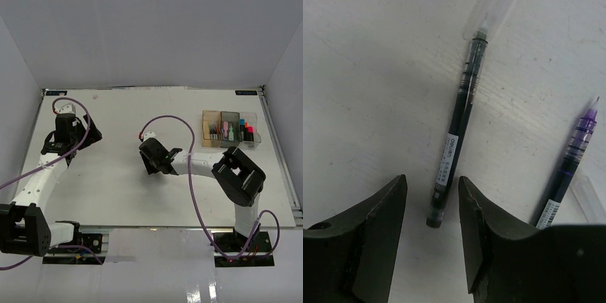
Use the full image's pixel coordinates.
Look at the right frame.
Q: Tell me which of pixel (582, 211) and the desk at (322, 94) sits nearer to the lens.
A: Going with the desk at (322, 94).
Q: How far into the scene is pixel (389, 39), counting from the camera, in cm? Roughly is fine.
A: It's roughly 13 centimeters from the lens.
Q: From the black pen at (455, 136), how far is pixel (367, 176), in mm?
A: Around 58 millimeters.
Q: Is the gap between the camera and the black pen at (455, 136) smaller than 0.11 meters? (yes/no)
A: no
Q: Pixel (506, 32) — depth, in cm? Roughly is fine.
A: Close to 14 centimeters.
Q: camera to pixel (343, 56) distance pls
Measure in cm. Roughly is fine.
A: 13 centimeters or so.
